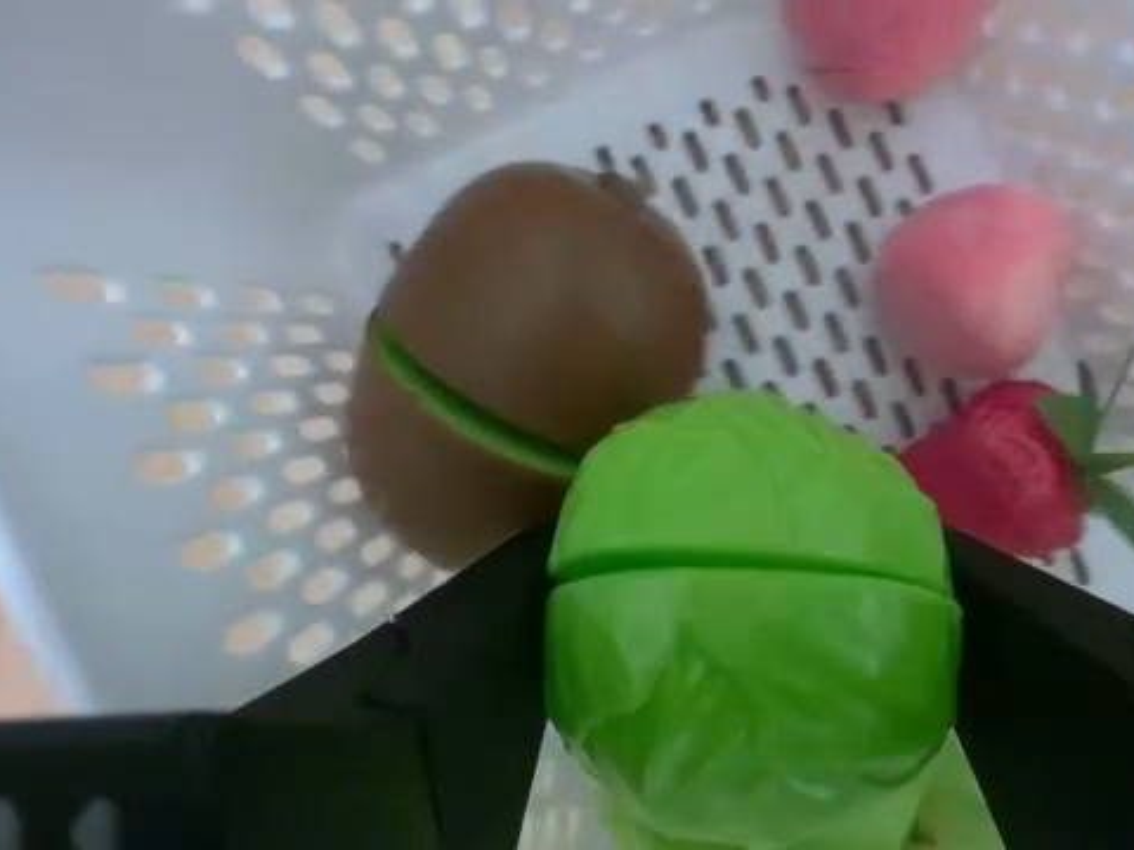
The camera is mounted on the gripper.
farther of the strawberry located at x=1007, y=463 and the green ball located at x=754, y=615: the strawberry
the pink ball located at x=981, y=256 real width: 3.0 centimetres
